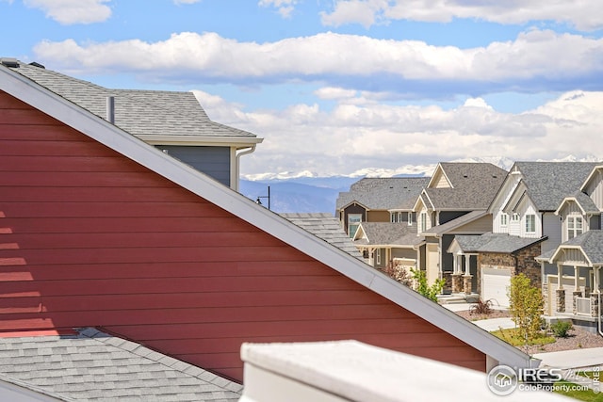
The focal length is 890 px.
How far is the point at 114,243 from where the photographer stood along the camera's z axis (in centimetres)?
1045

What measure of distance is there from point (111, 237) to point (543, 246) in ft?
151

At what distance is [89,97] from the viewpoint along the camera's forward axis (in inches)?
738

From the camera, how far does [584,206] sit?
1791 inches

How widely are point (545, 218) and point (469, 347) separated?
44.2 m

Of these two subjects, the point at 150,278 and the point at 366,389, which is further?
the point at 150,278

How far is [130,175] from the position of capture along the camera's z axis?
10484mm

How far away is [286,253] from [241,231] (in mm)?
612

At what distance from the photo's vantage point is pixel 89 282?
10.4 metres

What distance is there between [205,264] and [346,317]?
185 centimetres

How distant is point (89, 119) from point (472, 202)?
2342 inches

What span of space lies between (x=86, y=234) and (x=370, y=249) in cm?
6644

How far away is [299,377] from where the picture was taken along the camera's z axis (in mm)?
2496

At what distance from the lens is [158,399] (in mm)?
9062

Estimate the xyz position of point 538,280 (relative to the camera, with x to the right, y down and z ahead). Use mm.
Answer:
(14476, 4835, 54250)

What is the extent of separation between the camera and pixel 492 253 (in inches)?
2206

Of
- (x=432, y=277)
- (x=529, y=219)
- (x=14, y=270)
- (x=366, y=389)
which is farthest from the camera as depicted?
(x=432, y=277)

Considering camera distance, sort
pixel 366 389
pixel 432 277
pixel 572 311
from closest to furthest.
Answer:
1. pixel 366 389
2. pixel 572 311
3. pixel 432 277

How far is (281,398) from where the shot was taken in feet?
8.61

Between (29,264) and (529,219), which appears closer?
(29,264)

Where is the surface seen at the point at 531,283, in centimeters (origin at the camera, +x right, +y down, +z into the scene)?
(1385, 498, 5338)

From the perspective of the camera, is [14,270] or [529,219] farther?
[529,219]

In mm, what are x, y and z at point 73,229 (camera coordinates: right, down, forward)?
(-2671, 330, 10383)
